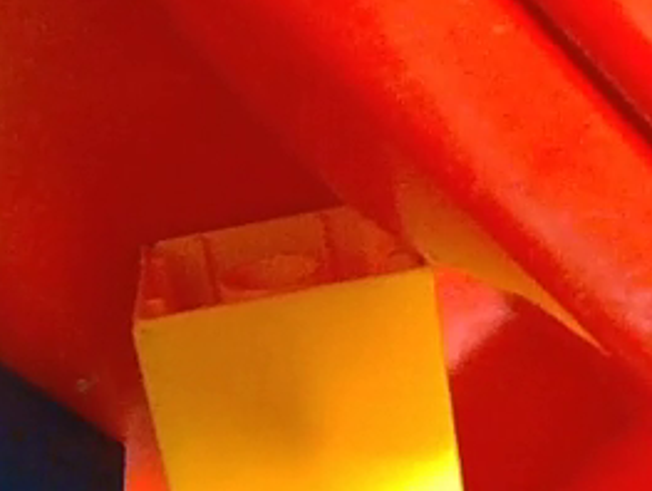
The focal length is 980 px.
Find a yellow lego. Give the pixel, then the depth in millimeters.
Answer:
(298, 464), 110 millimeters

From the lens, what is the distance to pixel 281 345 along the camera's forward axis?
0.11m

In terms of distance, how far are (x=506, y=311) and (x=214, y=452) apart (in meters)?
0.05

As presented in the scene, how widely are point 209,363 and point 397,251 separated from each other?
0.03 m

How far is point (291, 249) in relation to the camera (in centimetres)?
12.3

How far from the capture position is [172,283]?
116mm

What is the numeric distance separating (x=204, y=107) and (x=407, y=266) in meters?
0.04

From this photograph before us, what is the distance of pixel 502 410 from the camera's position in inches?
5.75

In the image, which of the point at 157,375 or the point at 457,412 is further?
the point at 457,412

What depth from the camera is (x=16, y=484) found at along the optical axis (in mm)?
111

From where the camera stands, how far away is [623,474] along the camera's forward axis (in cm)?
14.7

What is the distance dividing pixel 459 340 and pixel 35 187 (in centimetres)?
6.3

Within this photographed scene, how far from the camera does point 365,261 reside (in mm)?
114

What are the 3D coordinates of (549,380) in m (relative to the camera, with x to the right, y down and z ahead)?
(0.032, 0.020, 0.146)

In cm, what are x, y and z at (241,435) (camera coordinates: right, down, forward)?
(-0.9, 2.1, 10.9)

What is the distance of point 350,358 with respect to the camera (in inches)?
4.28

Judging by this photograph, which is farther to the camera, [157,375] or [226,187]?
[226,187]

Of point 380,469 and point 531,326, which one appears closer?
point 380,469
